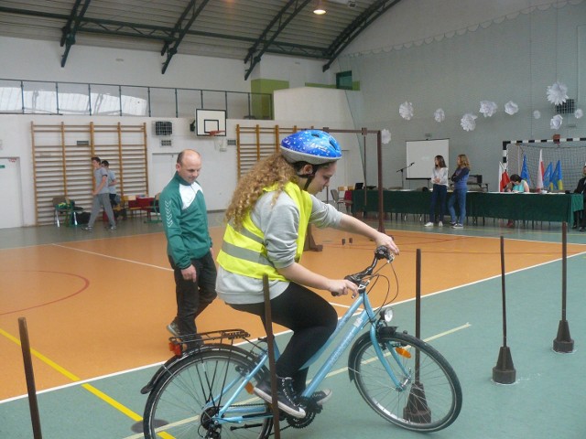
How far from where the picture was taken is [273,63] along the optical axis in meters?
23.5

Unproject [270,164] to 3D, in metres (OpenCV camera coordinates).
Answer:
(-0.11, -0.26, 2.83)

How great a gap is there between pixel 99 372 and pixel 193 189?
1.52 m

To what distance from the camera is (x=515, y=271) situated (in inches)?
310

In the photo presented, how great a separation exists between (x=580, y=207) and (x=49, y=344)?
10.6 meters

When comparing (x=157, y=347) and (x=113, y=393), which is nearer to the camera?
(x=113, y=393)

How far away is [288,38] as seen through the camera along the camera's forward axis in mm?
23312

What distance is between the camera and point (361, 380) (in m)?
3.37

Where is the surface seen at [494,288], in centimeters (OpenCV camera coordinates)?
(227, 78, 681)

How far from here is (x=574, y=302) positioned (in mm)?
6051

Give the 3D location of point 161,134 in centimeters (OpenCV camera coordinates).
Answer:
(-409, -264, 1884)

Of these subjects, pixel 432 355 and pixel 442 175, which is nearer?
pixel 432 355

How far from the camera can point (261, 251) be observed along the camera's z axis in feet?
8.97

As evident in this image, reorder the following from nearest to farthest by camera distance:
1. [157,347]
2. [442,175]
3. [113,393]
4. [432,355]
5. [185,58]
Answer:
[432,355] → [113,393] → [157,347] → [442,175] → [185,58]

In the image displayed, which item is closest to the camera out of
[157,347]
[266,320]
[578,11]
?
[266,320]

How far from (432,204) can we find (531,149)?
5.36 meters

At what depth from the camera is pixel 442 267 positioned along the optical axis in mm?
8320

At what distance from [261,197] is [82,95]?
17.6m

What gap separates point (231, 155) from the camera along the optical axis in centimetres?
2056

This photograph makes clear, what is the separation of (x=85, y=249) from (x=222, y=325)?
648 centimetres

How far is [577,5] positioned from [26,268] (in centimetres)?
1567

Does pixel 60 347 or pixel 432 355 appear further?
pixel 60 347

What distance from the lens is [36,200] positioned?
1667 centimetres
